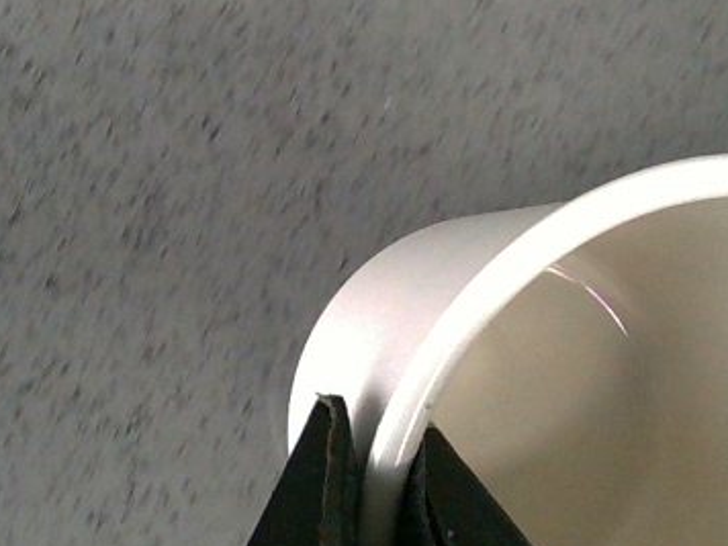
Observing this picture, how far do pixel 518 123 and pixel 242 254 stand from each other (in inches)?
3.49

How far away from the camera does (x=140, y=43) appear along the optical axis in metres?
0.227

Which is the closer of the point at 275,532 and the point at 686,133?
the point at 275,532

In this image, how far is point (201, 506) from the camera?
212 mm

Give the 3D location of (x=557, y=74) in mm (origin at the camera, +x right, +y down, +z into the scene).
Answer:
(56, -58, 245)

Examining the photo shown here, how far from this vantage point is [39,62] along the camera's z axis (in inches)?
8.75

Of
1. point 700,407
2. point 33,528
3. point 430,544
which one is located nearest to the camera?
point 430,544

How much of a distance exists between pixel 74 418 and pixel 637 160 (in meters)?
0.175

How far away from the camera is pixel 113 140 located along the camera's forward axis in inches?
8.74

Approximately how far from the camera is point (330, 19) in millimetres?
237

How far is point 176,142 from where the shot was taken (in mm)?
225

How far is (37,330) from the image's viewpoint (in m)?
0.211

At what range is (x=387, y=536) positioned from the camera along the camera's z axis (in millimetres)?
82

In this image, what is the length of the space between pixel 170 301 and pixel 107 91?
0.063 metres

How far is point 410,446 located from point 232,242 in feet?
0.479

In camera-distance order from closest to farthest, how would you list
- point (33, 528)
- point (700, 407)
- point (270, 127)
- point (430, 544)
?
point (430, 544)
point (700, 407)
point (33, 528)
point (270, 127)

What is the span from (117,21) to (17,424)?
0.380ft

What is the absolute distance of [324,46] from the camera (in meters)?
0.236

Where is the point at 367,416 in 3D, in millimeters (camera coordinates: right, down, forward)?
(0, 16, 92)

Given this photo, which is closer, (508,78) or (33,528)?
(33,528)

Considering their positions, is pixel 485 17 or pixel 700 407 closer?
pixel 700 407

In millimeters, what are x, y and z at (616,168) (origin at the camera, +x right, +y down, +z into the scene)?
(73, -30, 244)
